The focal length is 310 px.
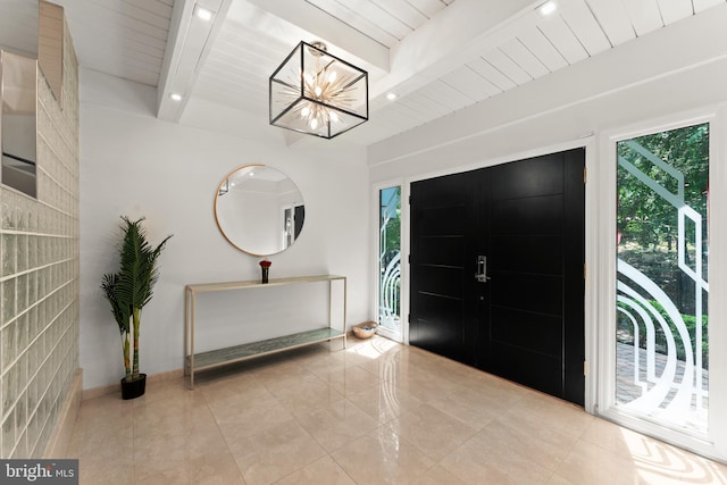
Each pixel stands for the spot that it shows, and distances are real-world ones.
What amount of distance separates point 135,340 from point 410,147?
11.2 ft

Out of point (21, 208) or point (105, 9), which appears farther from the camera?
point (105, 9)

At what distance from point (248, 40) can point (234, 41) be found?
103 mm

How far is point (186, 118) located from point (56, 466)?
8.97 feet

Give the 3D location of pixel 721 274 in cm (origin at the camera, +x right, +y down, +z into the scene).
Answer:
(216, 19, 186)

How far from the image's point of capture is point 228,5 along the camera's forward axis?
1.45 m

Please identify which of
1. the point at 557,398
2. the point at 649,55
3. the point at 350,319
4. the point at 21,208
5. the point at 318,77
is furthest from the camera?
the point at 350,319

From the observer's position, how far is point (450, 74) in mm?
2598

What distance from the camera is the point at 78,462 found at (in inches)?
70.2

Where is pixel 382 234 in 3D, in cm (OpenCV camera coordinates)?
(27, -11, 440)

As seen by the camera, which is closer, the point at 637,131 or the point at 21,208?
the point at 21,208

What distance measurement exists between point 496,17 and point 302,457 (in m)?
2.71

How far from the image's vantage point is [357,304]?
14.2 ft

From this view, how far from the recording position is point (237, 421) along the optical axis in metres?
2.25

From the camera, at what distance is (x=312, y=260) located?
3.90m

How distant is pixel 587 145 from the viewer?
2.41 metres

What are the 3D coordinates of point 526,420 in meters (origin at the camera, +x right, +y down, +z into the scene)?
(1.20, 1.32, 2.27)

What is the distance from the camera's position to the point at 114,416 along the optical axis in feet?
7.52

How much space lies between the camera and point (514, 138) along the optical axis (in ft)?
9.40

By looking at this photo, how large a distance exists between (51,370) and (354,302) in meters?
3.07

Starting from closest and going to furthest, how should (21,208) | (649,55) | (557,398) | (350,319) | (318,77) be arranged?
(21,208) → (318,77) → (649,55) → (557,398) → (350,319)

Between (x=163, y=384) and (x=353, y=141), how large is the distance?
346cm

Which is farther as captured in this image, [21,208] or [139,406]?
[139,406]
